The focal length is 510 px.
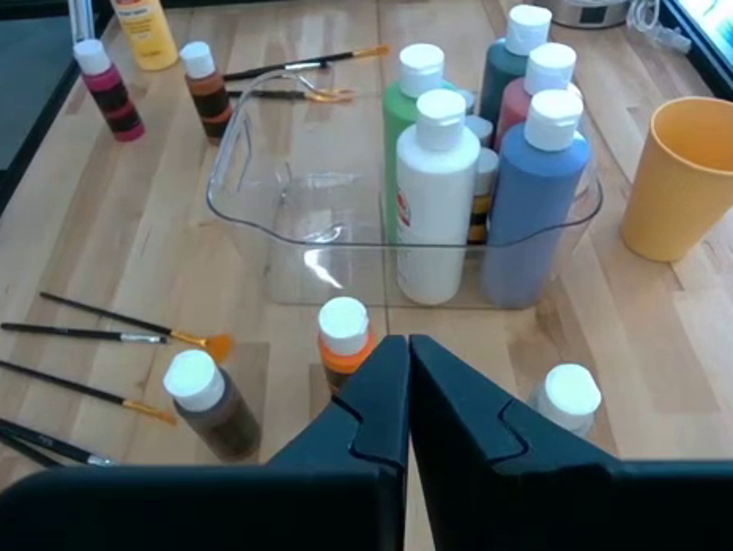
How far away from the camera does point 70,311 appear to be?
1.355 feet

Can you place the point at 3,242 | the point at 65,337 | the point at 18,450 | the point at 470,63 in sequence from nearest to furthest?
the point at 18,450 < the point at 65,337 < the point at 3,242 < the point at 470,63

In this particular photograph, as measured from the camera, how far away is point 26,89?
208.5 centimetres

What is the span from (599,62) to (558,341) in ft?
1.242

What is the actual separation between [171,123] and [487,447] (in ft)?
1.885

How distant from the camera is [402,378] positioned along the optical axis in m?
0.083

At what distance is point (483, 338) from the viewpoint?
1.238 feet

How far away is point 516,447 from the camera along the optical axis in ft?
0.201

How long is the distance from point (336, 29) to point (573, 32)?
0.968 feet

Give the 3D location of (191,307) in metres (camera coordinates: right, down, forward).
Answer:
(-0.141, 0.025, 0.410)

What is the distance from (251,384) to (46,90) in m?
2.261

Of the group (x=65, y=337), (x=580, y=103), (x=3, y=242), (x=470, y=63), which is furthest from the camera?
(x=470, y=63)

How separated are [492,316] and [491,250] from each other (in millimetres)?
83

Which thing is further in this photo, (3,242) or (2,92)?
(2,92)

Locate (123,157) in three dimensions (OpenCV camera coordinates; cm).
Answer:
(-25.2, -12.3, 52.7)

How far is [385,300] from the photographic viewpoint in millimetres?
403

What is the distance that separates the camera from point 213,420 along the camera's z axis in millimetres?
275

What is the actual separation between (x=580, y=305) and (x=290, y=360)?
22.5 centimetres

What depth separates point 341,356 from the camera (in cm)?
28.4

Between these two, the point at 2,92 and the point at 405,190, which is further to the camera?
the point at 2,92

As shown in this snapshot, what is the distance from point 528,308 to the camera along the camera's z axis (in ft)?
1.284

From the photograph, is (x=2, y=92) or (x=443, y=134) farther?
(x=2, y=92)

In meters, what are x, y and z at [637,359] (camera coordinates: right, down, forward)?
(0.194, 0.060, 0.361)
